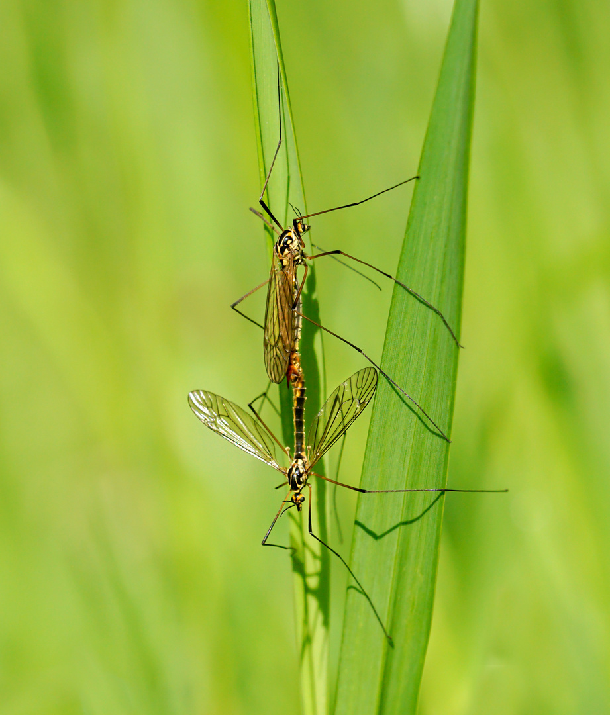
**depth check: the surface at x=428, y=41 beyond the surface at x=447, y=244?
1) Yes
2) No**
1)

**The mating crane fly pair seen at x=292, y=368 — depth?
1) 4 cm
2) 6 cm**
2)

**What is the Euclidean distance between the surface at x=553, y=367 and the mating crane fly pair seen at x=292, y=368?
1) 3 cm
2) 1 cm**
1)

